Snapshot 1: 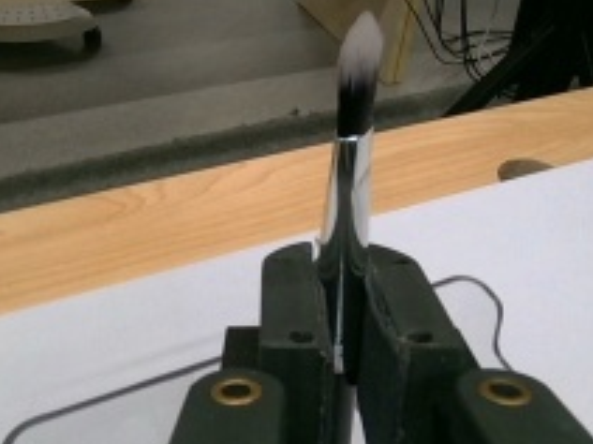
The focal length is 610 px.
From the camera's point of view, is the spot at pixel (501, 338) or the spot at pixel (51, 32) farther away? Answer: Between the spot at pixel (51, 32) and the spot at pixel (501, 338), the object deeper in the scene is the spot at pixel (51, 32).
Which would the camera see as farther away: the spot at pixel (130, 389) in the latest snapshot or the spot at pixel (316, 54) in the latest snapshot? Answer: Measured from the camera, the farther of the spot at pixel (130, 389) in the latest snapshot and the spot at pixel (316, 54) in the latest snapshot is the spot at pixel (316, 54) in the latest snapshot.
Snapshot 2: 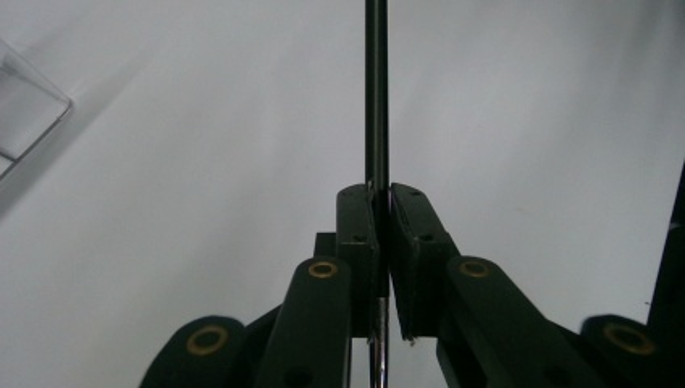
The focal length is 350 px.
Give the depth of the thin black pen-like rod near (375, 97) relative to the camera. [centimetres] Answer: The depth of the thin black pen-like rod near (375, 97) is 9.8 cm.
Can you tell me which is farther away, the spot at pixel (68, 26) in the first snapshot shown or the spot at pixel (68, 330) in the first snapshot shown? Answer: From the camera's viewpoint, the farther of the spot at pixel (68, 26) in the first snapshot shown and the spot at pixel (68, 330) in the first snapshot shown is the spot at pixel (68, 26) in the first snapshot shown.
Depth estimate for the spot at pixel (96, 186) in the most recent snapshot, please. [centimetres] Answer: Along the camera's viewing axis, the spot at pixel (96, 186) in the most recent snapshot is 18.2 cm out.
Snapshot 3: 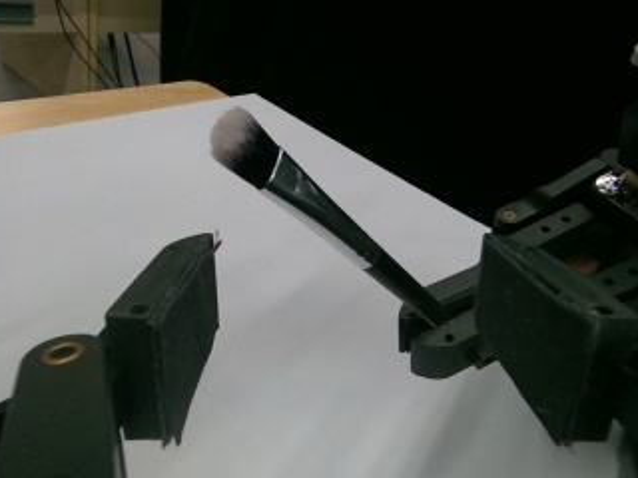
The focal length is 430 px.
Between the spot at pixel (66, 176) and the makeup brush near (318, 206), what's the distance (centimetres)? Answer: Going straight from the spot at pixel (66, 176) to the makeup brush near (318, 206) covers 31.6 cm.
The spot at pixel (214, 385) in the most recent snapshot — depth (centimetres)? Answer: Relative to the camera, the spot at pixel (214, 385) in the most recent snapshot sits at a depth of 23.3 cm.
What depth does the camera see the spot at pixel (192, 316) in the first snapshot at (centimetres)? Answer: The distance from the camera to the spot at pixel (192, 316) in the first snapshot is 28.2 cm.
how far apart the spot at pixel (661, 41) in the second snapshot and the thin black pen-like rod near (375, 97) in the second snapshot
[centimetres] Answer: The Euclidean distance from the spot at pixel (661, 41) in the second snapshot to the thin black pen-like rod near (375, 97) in the second snapshot measures 24.4 cm.
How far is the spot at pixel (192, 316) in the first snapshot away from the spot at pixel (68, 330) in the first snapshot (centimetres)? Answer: The spot at pixel (68, 330) in the first snapshot lies at a distance from the spot at pixel (192, 316) in the first snapshot of about 5.6 cm.
